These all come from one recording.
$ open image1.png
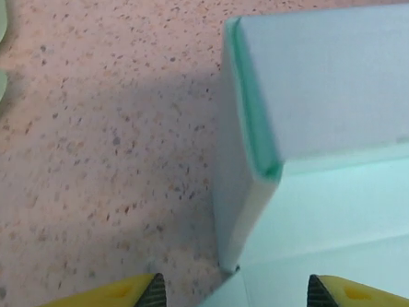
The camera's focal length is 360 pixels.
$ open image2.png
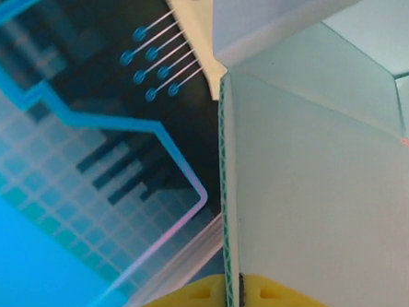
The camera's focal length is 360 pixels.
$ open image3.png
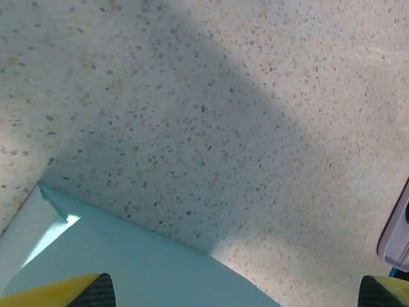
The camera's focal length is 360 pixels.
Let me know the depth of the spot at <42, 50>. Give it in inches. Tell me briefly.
The depth is 6.6 inches.
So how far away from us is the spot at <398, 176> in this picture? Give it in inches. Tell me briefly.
Its depth is about 19.8 inches.
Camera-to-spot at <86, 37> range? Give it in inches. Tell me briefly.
Close to 7.0 inches.
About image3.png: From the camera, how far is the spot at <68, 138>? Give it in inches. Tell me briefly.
7.3 inches, roughly.
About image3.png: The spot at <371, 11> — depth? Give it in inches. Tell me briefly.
Around 12.9 inches.
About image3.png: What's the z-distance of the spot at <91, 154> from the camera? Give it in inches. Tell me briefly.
7.7 inches from the camera.
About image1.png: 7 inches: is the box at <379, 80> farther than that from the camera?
No
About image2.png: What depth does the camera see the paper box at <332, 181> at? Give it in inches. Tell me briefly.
6.6 inches, roughly.
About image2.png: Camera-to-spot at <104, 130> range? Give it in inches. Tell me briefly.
Estimated at 23.7 inches.
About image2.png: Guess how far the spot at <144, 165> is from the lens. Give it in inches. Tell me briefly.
I'd estimate 26.2 inches.
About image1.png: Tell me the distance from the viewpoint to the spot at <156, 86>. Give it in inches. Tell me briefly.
That's 8.3 inches.
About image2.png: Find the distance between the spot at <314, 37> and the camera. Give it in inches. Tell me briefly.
Maybe 6.8 inches.
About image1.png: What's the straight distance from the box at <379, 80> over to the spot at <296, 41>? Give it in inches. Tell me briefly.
Somewhere around 0.8 inches.
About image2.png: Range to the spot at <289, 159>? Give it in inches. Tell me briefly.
That's 5.7 inches.
